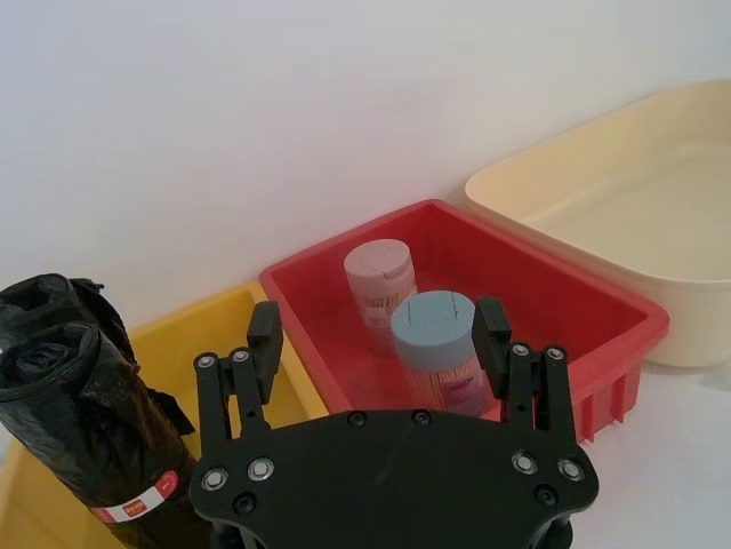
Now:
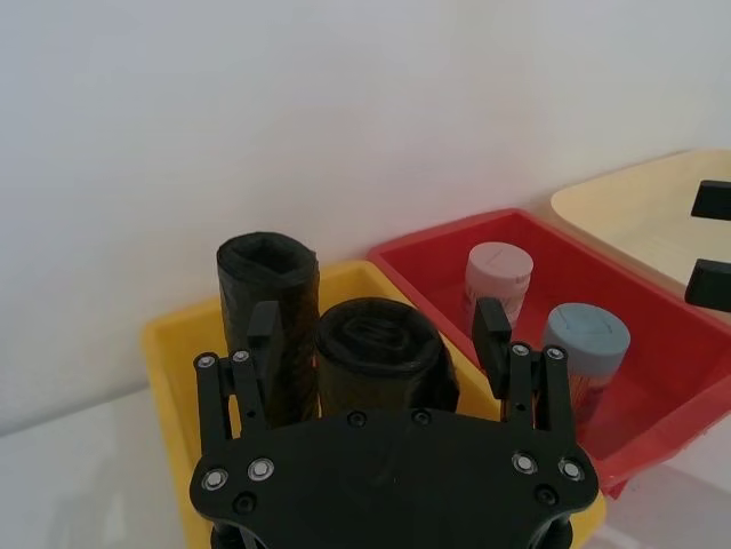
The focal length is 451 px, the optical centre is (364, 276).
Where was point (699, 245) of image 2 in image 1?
[681, 198]
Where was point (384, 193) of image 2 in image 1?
[256, 212]
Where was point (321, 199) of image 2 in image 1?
[182, 230]
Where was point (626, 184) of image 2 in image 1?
[575, 148]
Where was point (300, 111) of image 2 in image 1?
[126, 152]
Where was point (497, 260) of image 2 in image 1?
[370, 258]
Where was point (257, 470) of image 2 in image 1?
on the gripper
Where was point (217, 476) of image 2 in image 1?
on the gripper
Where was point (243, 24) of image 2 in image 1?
[31, 85]
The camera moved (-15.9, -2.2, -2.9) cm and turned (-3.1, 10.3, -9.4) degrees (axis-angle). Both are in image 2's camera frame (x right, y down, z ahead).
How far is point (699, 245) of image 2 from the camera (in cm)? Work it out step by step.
Match in image 1: (681, 198)
Lens distortion: small
Corrected for the turn = (681, 198) rotated by (3.1, -10.3, 9.4) degrees = (584, 224)
Disparity in x = 584 - 699 = -115 px
Pixels from centre = 584 - 364 = 220 px
Depth = (focal length * move right - pixels from centre * move ahead) / disparity = (451 * (-15.9) - 220 * (-2.9)) / (-115) = (-7170.9 - (-638)) / (-115) = -6532.9 / (-115) = 56.8 cm
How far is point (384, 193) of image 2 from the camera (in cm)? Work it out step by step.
Match in image 1: (256, 212)
Lens distortion: small
Corrected for the turn = (256, 212) rotated by (3.1, -10.3, 9.4) degrees = (179, 157)
Disparity in x = 179 - 384 = -205 px
Pixels from centre = 179 - 364 = -185 px
Depth = (focal length * move right - pixels from centre * move ahead) / disparity = (451 * (-15.9) - (-185) * (-2.9)) / (-205) = (-7170.9 - 536.5) / (-205) = -7707.4 / (-205) = 37.6 cm
